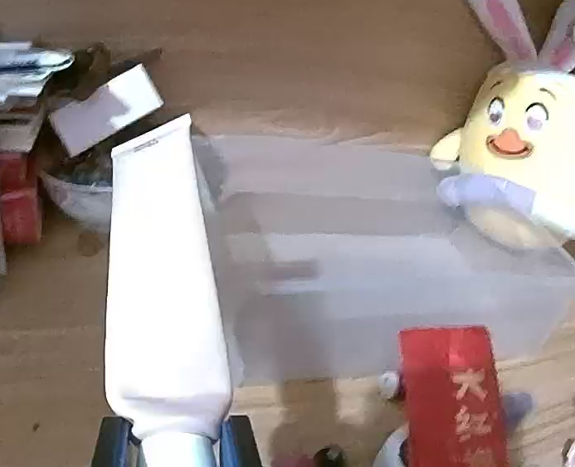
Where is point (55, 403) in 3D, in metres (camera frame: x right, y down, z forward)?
(-0.118, 0.087, 0.231)

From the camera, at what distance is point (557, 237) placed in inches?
15.83

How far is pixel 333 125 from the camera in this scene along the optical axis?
0.482 m

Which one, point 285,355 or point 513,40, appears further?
point 513,40

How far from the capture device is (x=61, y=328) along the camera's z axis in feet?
0.909

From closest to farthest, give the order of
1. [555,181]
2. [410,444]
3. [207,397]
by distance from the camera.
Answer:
[207,397]
[410,444]
[555,181]

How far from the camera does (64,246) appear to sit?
0.342m

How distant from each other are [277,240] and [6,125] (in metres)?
0.218

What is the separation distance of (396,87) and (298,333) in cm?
31.7

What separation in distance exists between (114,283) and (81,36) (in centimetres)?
29.5

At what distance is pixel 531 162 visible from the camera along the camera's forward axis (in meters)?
0.414

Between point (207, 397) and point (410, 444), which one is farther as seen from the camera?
point (410, 444)

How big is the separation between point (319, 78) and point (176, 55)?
130mm

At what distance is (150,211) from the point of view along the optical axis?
6.11 inches

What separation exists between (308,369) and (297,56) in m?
0.278

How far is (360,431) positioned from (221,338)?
0.162 meters

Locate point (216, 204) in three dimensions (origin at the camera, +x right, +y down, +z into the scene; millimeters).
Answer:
(-52, -22, 380)

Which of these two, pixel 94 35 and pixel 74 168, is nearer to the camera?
pixel 74 168

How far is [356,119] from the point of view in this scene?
0.487m

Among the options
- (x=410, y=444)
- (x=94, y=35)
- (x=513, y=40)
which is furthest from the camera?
(x=513, y=40)

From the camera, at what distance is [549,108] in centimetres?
40.6

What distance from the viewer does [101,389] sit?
24.7 centimetres

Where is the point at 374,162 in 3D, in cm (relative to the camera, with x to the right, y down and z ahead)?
(7.0, -5.7, 39.8)
